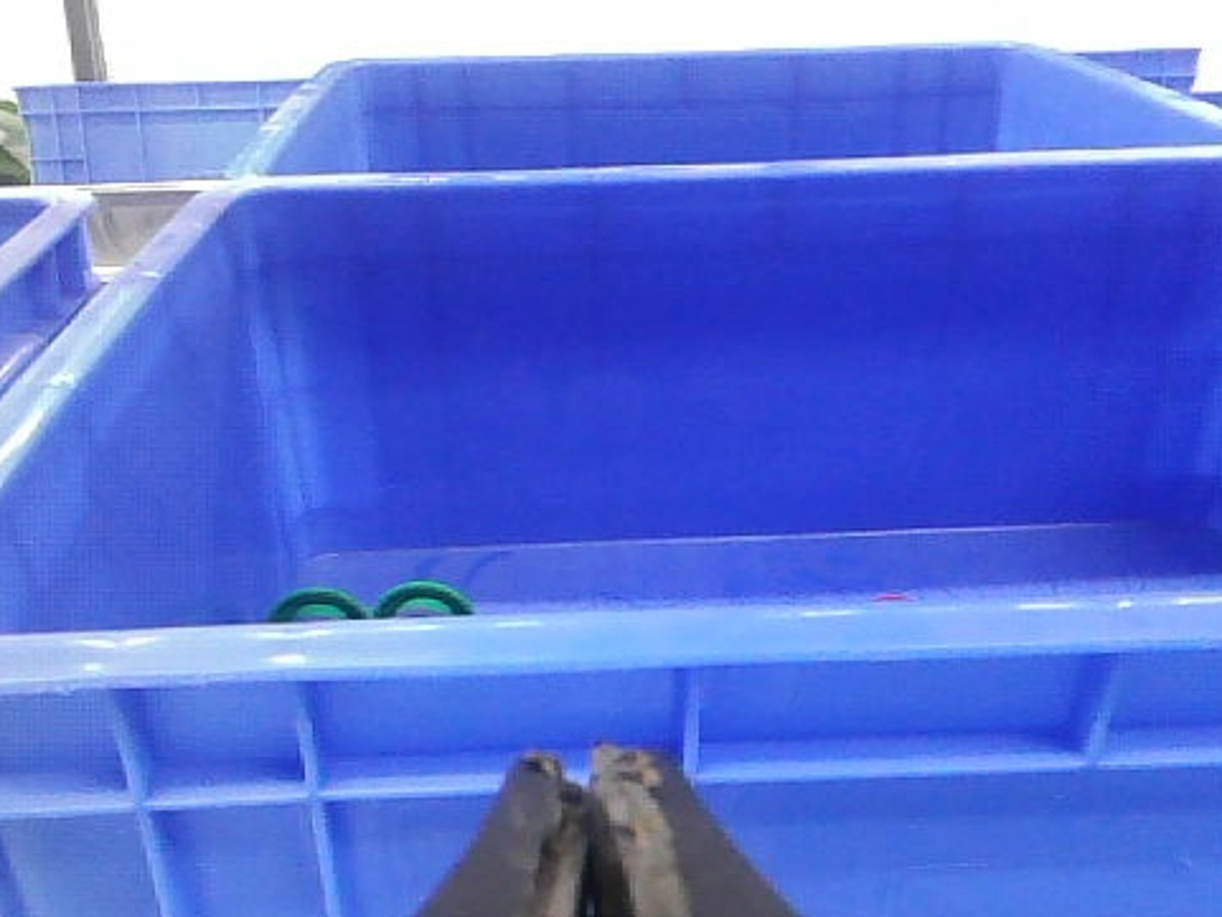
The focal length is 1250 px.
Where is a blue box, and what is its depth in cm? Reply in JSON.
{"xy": [374, 115], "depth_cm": 74.7}
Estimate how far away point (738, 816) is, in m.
0.22
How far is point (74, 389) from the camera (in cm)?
29.3
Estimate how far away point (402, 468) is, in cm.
51.7
